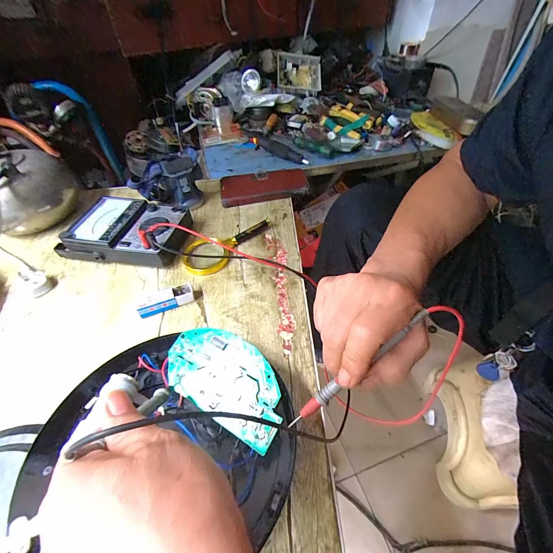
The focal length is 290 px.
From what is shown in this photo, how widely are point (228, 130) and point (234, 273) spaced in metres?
0.47

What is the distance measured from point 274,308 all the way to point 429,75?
0.93 meters

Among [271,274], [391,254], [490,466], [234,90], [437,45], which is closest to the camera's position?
[391,254]

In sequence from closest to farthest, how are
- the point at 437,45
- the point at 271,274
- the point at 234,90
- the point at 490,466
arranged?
the point at 271,274 → the point at 490,466 → the point at 234,90 → the point at 437,45

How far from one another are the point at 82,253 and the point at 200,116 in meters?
0.52

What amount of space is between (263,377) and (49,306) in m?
0.35

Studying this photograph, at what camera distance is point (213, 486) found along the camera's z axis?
133 mm

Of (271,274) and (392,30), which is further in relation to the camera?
(392,30)

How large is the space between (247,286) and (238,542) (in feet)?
1.01

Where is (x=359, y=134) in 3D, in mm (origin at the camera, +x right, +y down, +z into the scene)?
(193, -331, 682)

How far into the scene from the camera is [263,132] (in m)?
0.76

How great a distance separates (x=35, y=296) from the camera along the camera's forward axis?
419 mm

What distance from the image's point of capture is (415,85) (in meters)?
0.86

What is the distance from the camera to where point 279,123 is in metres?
0.77

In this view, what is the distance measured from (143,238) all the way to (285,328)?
9.07 inches

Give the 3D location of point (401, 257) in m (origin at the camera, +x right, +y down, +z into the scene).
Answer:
(0.132, -0.020, 0.308)

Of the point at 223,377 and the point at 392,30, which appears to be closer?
the point at 223,377

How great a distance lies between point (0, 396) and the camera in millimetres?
349

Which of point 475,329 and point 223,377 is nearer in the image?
point 223,377

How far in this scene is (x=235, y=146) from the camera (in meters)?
0.72

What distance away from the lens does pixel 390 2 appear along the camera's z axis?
87.6 centimetres

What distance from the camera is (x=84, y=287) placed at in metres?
0.43

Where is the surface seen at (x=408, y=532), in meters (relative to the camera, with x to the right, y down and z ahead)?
(0.264, 0.513, 0.586)
